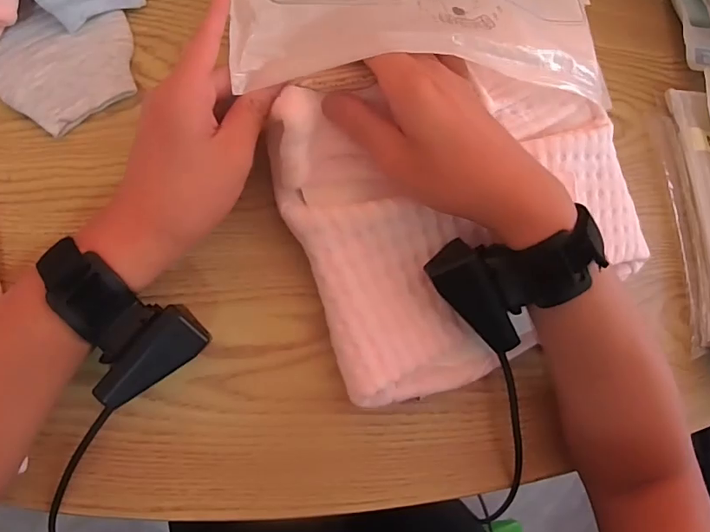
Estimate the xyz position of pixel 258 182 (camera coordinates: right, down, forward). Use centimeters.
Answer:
(-6.1, -5.3, 33.1)

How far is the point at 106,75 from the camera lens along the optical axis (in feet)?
1.012

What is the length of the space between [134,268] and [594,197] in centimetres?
30.6

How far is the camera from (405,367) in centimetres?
31.2

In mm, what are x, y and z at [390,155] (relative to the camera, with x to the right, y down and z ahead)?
(19, -60, 284)

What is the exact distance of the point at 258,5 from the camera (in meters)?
0.286

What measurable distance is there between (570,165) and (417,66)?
0.478ft

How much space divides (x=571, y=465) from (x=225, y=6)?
1.243 feet

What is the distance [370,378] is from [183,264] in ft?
0.427

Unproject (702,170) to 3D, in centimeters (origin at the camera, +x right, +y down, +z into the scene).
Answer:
(31.1, -7.5, 39.5)

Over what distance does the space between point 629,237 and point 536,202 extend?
0.140 metres

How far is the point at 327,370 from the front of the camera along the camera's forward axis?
324mm

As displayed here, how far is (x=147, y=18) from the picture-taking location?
0.330m

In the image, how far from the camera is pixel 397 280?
12.54 inches

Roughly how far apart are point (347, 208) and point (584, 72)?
20.4 centimetres

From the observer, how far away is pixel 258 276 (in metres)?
0.324

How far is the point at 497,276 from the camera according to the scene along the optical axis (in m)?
0.296

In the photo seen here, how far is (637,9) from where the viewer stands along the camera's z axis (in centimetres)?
44.7
